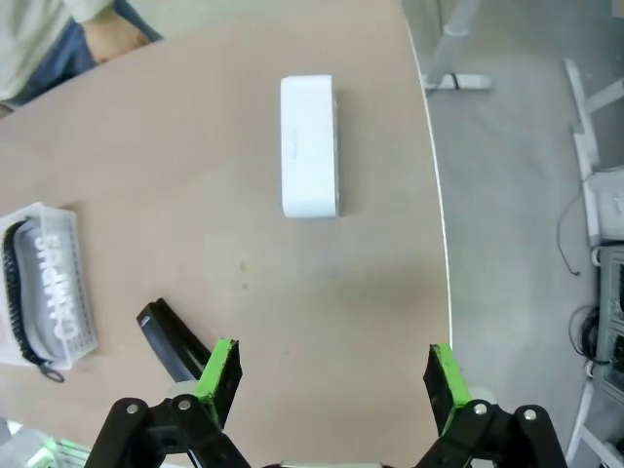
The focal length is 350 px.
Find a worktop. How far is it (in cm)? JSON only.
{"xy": [370, 274], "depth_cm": 37.0}
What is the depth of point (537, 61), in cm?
110.9
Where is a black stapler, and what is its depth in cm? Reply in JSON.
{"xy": [171, 341], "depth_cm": 36.0}
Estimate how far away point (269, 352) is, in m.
0.39
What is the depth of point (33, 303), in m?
0.35
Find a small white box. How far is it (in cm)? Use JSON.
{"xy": [309, 146], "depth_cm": 30.2}
